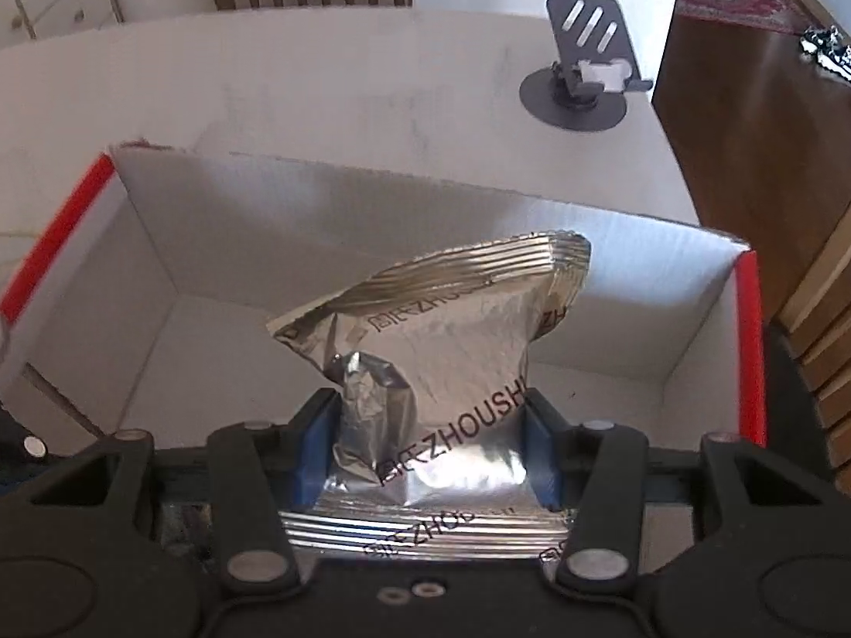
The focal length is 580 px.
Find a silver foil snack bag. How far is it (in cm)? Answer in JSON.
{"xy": [423, 346], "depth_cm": 13.2}
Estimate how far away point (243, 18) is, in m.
0.518
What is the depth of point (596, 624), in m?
0.048
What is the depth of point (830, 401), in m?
0.572
